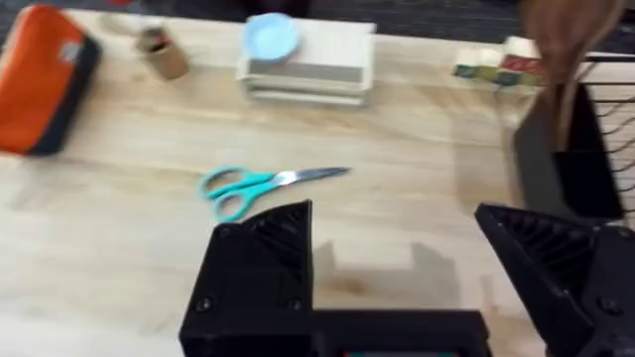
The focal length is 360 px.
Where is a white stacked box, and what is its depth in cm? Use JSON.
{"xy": [309, 63], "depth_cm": 50.9}
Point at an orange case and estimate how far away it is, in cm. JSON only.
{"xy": [45, 94], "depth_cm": 51.4}
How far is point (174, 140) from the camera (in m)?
0.539
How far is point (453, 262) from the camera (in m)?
0.466
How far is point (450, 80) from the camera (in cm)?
55.0
